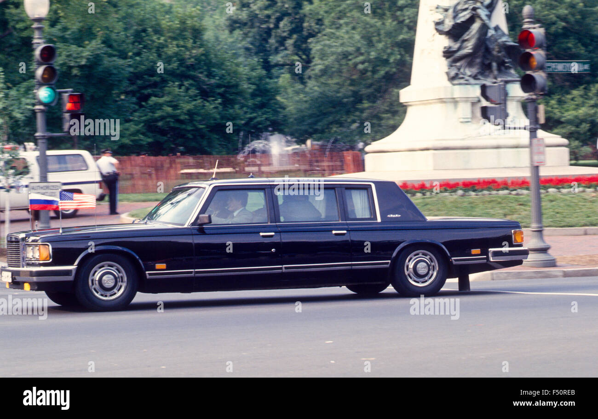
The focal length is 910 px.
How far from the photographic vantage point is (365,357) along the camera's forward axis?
7.54 meters

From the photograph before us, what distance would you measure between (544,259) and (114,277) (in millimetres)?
7654

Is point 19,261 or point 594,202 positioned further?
point 594,202

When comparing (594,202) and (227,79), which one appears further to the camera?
(227,79)

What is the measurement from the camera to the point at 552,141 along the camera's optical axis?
29062 mm

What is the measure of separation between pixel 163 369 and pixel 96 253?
3.37 metres

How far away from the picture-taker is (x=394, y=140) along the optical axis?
2955cm

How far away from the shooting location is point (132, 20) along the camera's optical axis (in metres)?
46.2

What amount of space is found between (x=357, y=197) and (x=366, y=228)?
0.45 m

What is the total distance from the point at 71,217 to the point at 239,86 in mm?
23622

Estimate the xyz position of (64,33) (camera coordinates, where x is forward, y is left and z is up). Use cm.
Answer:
(3797, 981, 737)

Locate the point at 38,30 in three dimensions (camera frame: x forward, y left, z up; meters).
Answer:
(15.55, 4.47, 3.08)

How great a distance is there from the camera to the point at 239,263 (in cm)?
1054

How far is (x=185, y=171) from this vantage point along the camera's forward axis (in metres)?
38.6

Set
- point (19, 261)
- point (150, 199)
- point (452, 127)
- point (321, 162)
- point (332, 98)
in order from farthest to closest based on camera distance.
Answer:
point (332, 98), point (321, 162), point (150, 199), point (452, 127), point (19, 261)

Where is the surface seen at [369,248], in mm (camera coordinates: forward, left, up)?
(11078, -862, -472)

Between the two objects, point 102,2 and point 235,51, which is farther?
point 235,51

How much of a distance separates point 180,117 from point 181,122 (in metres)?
0.85

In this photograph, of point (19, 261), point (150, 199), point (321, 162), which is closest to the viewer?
point (19, 261)

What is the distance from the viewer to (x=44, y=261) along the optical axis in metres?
9.96

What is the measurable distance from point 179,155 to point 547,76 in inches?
832

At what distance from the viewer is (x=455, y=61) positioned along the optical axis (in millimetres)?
28047

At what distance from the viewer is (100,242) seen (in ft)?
33.2
